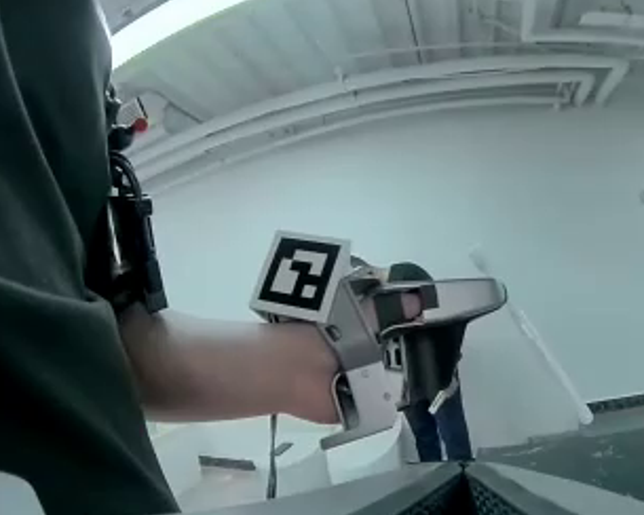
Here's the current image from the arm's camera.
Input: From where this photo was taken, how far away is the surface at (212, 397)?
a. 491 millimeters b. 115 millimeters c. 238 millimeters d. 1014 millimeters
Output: c. 238 millimeters
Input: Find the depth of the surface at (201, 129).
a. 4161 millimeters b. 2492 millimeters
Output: b. 2492 millimeters
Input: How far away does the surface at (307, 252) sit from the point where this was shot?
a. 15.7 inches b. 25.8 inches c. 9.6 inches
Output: c. 9.6 inches
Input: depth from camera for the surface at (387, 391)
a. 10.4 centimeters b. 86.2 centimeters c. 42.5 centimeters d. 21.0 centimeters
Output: d. 21.0 centimeters
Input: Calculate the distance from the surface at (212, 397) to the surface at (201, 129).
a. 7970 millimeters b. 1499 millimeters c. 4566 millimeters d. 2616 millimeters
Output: d. 2616 millimeters
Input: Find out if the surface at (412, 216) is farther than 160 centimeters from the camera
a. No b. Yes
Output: b. Yes
